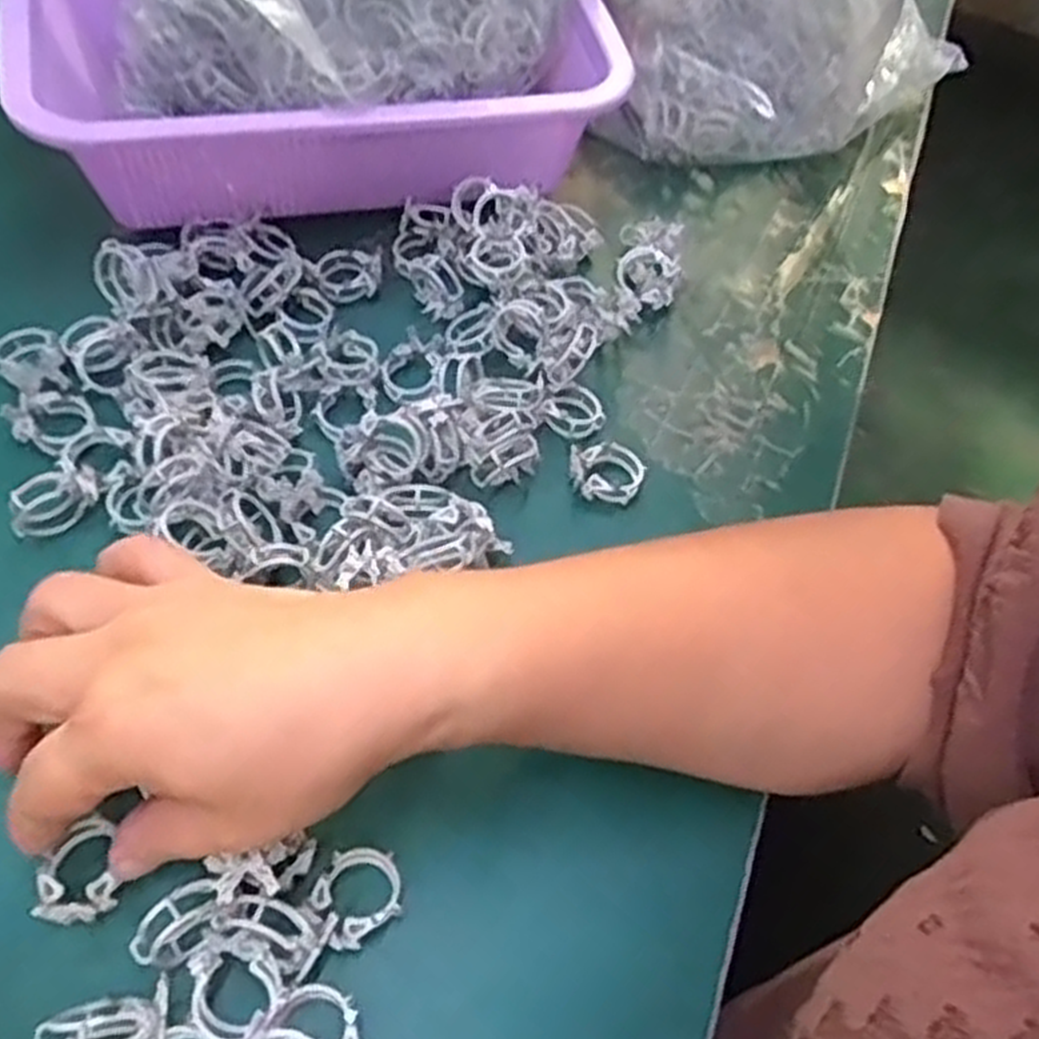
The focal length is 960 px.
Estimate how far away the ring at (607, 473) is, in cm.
39.2
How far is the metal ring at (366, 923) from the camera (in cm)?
29.5
